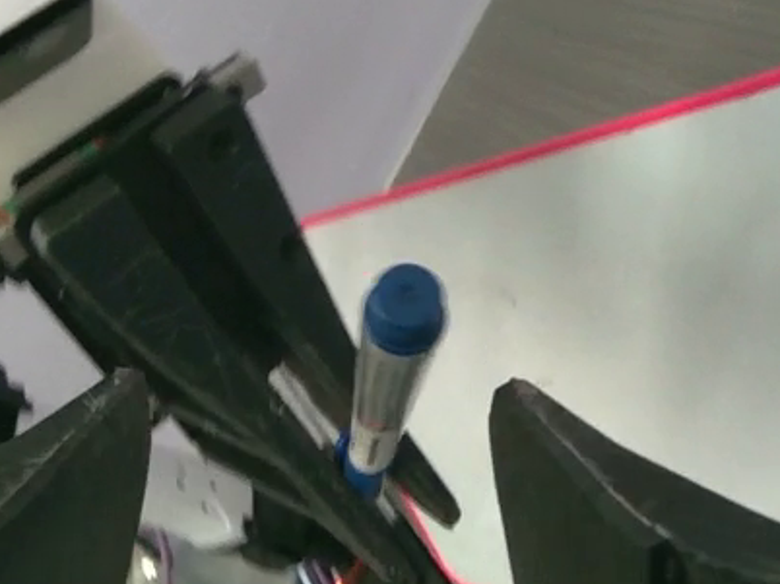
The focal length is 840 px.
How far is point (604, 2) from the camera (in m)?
0.709
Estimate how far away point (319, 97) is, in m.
0.896
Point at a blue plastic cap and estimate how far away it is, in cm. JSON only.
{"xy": [406, 295], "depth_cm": 10.6}
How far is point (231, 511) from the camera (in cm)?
64.0
